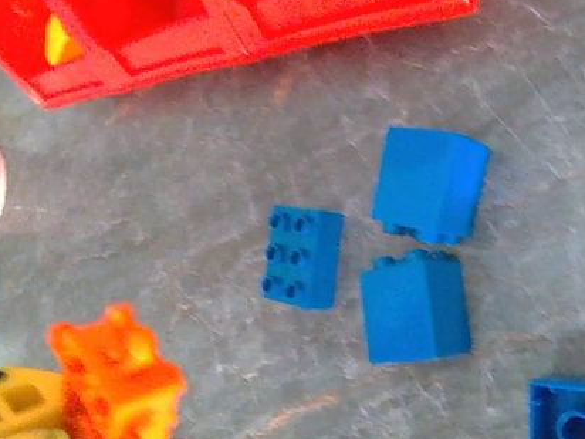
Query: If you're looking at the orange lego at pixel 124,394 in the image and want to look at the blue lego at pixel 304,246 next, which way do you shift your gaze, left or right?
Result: right
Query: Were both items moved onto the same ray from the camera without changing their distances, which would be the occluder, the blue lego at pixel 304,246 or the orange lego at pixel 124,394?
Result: the orange lego
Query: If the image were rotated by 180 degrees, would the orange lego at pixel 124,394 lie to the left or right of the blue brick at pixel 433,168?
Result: right
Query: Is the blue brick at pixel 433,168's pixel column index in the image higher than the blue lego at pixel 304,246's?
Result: yes
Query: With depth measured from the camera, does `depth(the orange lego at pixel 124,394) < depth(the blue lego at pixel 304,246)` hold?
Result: yes
